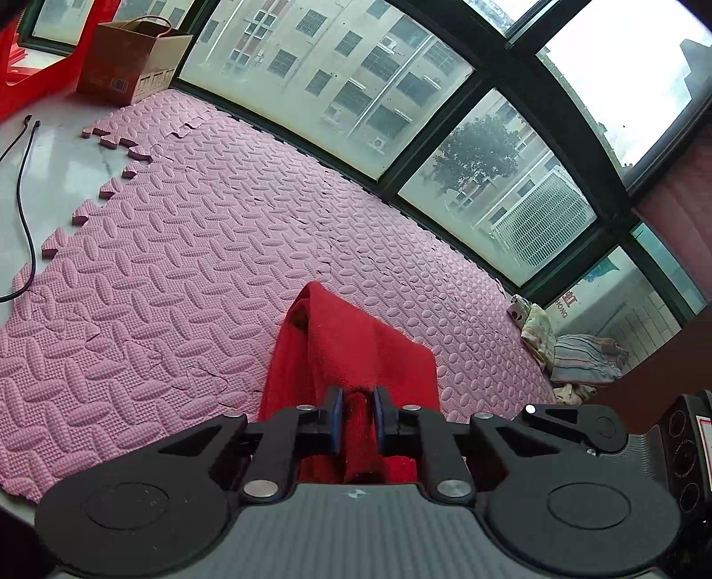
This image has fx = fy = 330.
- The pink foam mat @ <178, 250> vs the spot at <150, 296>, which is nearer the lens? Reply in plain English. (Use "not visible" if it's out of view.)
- The spot at <150, 296>, it seems.
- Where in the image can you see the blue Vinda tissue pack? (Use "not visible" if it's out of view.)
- not visible
